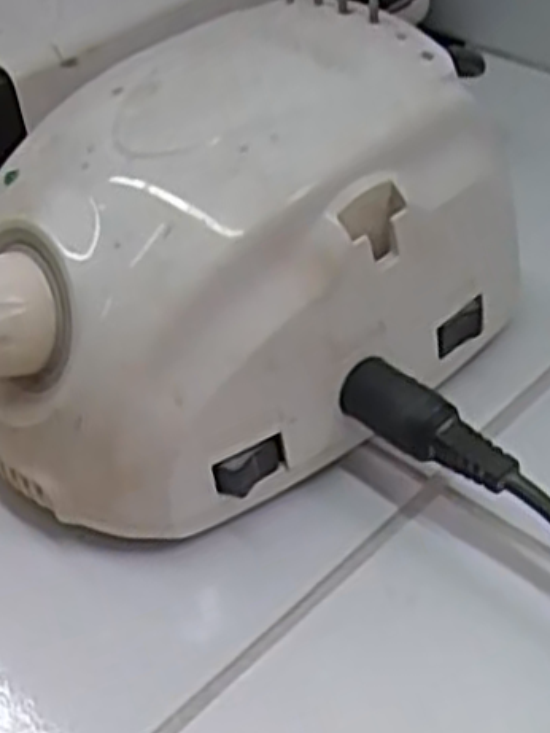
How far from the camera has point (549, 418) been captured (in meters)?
0.289

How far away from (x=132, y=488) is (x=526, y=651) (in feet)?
0.315

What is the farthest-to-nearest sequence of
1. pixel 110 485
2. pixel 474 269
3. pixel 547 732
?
pixel 474 269 → pixel 110 485 → pixel 547 732

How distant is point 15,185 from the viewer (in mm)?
271

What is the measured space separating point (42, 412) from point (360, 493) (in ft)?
0.271

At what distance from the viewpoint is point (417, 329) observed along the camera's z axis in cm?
27.5

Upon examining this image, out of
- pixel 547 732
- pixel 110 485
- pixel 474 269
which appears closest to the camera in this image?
pixel 547 732

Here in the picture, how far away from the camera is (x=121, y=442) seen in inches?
9.68

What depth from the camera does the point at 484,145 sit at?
0.282 meters

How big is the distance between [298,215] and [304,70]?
0.044 m

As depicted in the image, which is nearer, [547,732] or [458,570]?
[547,732]

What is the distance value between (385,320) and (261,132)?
2.10 inches

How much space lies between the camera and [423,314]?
275 millimetres

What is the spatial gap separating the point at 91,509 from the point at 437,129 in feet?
0.406

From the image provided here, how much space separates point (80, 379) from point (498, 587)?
0.108 meters

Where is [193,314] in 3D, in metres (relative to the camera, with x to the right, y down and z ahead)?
(-0.018, -0.012, 0.240)

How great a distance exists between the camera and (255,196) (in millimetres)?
245

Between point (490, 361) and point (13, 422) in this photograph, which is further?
point (490, 361)

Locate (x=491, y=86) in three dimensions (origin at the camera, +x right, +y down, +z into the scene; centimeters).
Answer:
(7.5, -9.7, 38.3)

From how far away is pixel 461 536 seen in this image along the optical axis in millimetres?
266

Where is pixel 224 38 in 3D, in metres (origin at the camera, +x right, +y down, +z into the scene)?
(-0.013, -0.086, 0.290)

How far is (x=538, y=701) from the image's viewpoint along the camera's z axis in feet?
0.754

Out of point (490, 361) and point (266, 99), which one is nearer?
point (266, 99)
